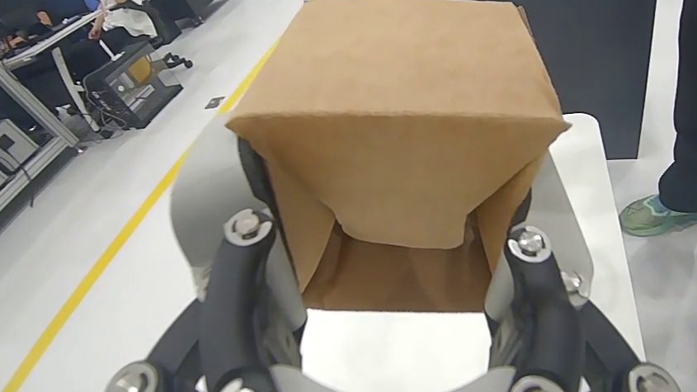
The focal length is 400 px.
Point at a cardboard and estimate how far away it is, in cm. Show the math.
Position in the image: (404, 126)
Edge pixels: (257, 150), (542, 157)
Size in the image = sqrt((542 - 257)**2 + (157 - 150)**2) = 285 px
Physical size ~ 7.3 cm
Depth = focal length * physical size / size in the image = 400 * 7.3 / 285 = 10.2 cm
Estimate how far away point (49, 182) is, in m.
2.54
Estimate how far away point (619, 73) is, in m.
1.15
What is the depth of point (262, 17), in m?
3.50
